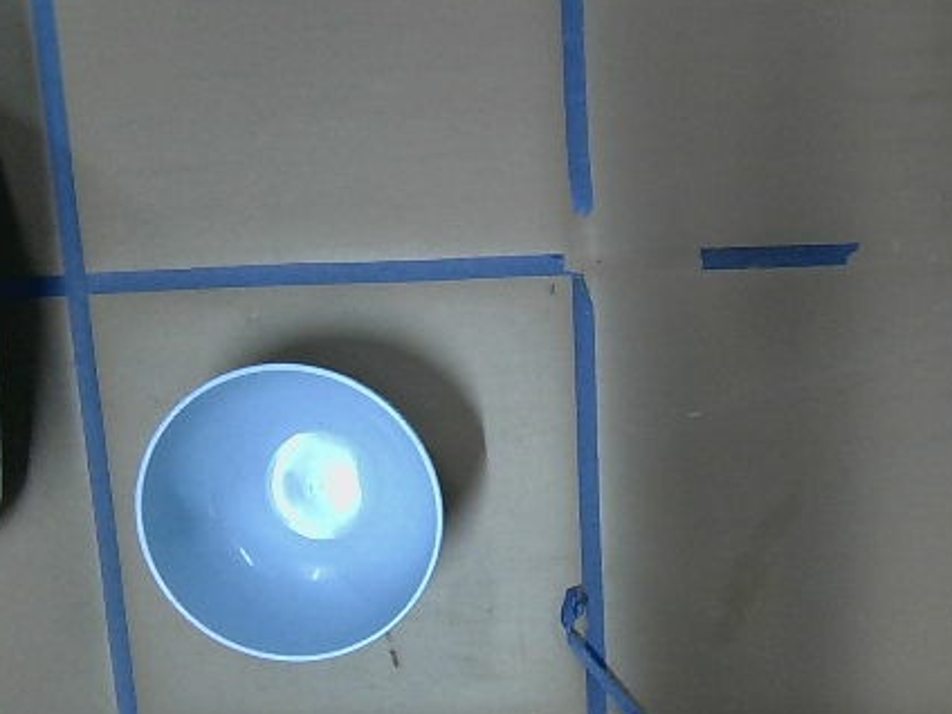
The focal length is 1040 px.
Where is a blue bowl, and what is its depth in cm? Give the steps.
Position in the image: (288, 492)
Opposite edges: (180, 403), (397, 621)
Size in the image = sqrt((397 - 180)^2 + (621 - 403)^2) = 308 px
Actual size: about 13.8 cm
Depth = focal length * actual size / size in the image = 1040 * 13.8 / 308 = 46.6 cm
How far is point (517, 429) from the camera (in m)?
0.507
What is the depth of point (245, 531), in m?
0.507
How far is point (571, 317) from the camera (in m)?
0.496
